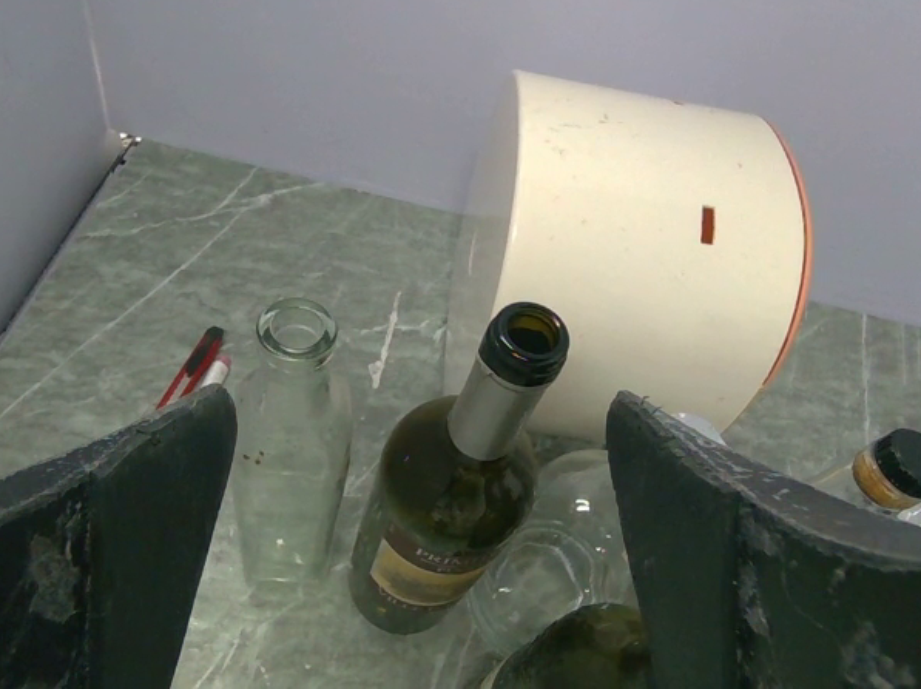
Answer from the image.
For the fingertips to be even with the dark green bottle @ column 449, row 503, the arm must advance 3.9cm.
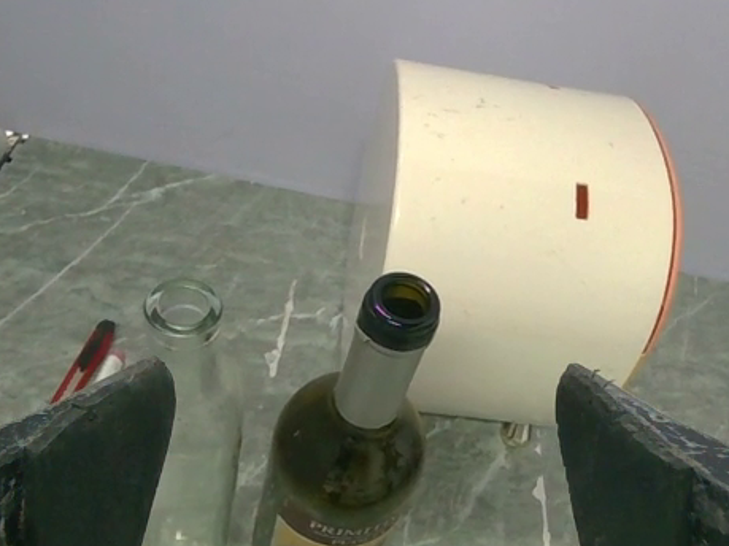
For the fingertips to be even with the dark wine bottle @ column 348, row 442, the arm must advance 5.8cm.
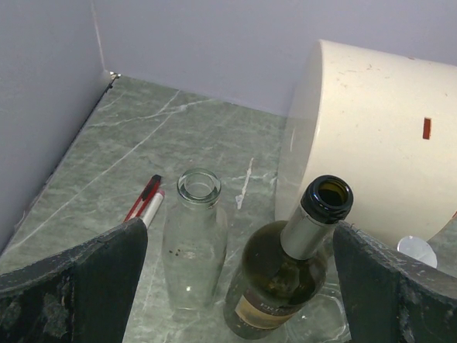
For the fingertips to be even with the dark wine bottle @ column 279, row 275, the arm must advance 3.0cm.
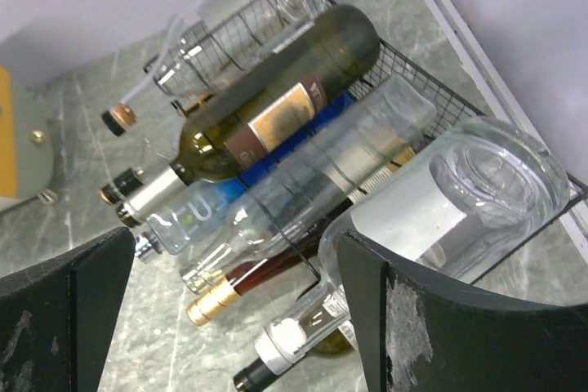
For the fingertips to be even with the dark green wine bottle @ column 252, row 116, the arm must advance 17.2cm.
